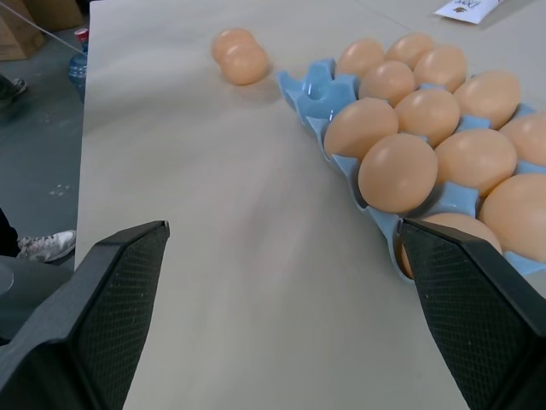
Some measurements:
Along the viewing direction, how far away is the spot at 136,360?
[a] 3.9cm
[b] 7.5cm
[b] 7.5cm
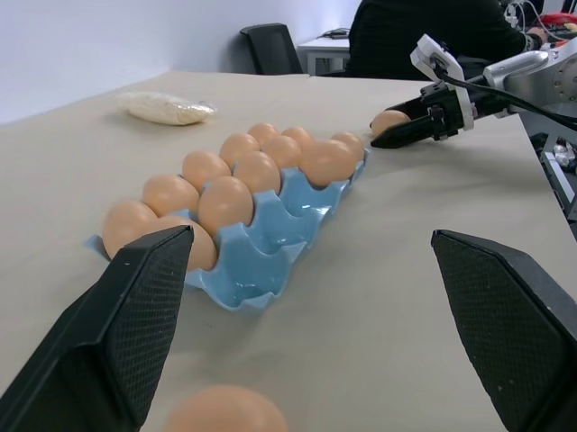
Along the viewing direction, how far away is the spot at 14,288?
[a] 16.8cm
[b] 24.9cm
[b] 24.9cm
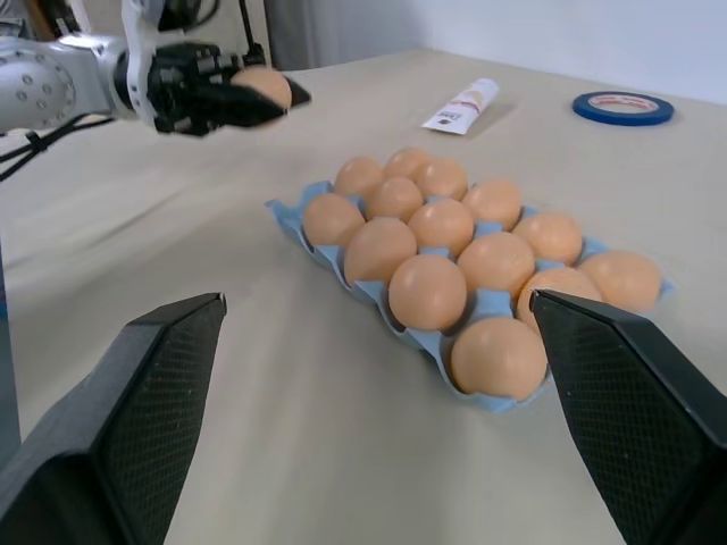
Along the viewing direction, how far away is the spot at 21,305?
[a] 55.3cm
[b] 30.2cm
[b] 30.2cm
